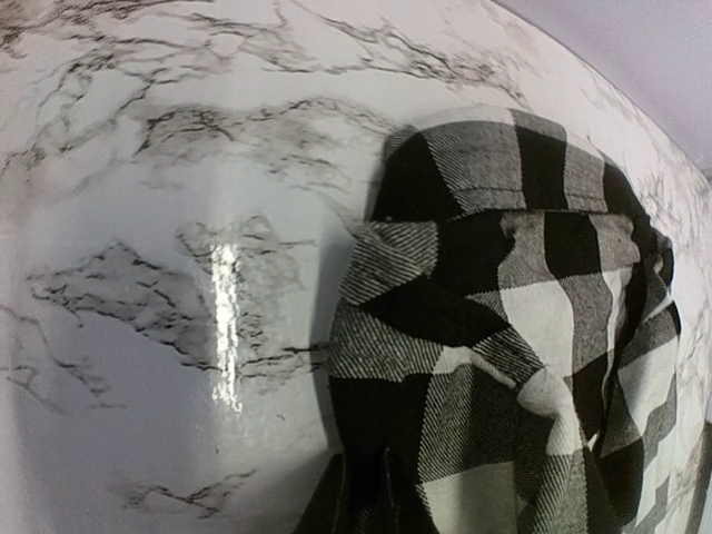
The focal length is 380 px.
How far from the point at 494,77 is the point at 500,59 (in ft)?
0.05

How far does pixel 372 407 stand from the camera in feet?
0.30

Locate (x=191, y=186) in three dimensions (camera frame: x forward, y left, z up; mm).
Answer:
(87, 44, 23)

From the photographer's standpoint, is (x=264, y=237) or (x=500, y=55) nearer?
(x=264, y=237)

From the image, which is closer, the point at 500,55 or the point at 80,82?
the point at 80,82

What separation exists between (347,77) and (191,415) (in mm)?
111

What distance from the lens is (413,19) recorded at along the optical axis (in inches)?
5.16

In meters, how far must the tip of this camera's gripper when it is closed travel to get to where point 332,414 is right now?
0.02

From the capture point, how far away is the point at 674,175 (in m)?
0.28

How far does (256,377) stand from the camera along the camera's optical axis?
0.09 metres

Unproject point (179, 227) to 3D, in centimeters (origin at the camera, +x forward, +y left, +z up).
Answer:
(8.5, 4.6, 1.2)

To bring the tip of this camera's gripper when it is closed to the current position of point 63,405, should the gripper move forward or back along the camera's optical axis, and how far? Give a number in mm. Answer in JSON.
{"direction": "back", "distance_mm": 27}

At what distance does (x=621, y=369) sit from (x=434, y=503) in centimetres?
11.8

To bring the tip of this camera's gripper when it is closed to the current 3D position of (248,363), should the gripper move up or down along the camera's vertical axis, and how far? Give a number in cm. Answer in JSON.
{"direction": "up", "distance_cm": 3.1}

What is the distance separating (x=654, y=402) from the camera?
0.452 feet

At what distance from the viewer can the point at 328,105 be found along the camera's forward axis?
0.355 feet

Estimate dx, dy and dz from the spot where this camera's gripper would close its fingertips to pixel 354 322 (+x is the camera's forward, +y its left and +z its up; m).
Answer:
(0.001, 0.003, 0.041)

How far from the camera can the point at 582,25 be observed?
19.7 centimetres

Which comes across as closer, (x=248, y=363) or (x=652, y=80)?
(x=248, y=363)

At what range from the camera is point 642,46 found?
0.668ft

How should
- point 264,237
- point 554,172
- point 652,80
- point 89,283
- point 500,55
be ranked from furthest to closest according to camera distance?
1. point 652,80
2. point 500,55
3. point 554,172
4. point 264,237
5. point 89,283

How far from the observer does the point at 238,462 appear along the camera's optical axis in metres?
0.08

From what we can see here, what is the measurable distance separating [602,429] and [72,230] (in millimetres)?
212

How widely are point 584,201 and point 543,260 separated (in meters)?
0.04

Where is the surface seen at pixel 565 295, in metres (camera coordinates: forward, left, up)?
(0.133, -0.080, -0.008)

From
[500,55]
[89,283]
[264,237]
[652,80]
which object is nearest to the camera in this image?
[89,283]
